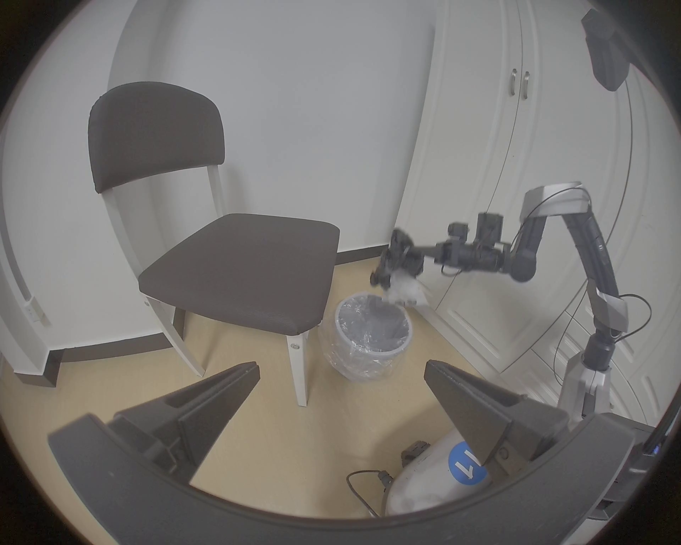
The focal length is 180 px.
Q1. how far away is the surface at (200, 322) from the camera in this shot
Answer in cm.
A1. 65.3

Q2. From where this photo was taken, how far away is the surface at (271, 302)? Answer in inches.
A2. 9.7

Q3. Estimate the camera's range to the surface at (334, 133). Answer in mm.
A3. 691

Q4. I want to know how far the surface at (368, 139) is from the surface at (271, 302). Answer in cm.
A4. 91.0

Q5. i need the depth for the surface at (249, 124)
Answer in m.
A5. 0.515

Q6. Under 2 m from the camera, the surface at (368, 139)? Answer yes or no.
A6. yes

